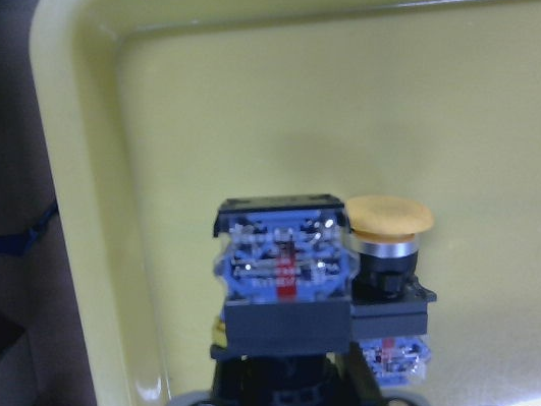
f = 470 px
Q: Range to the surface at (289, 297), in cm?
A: 12.1 centimetres.
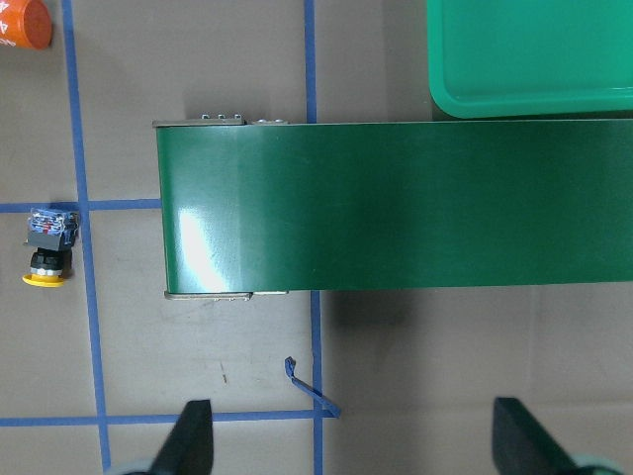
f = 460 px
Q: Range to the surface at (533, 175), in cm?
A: 41.1 centimetres.
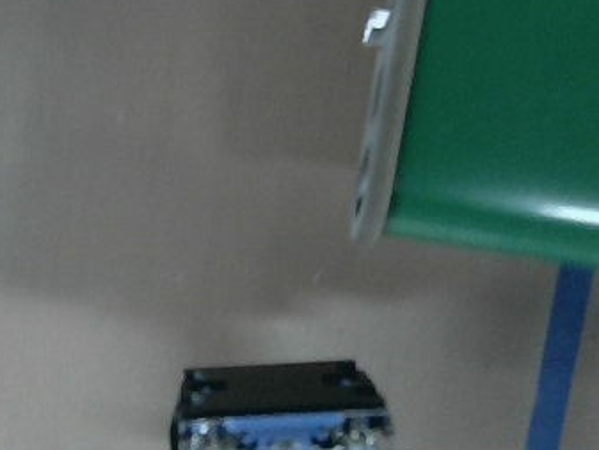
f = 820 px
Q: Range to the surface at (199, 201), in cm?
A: 25.1 centimetres.
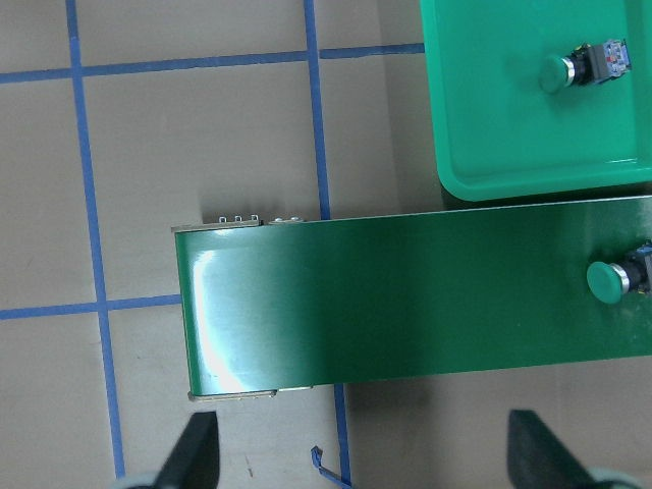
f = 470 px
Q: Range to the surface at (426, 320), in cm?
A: 43.0 centimetres.
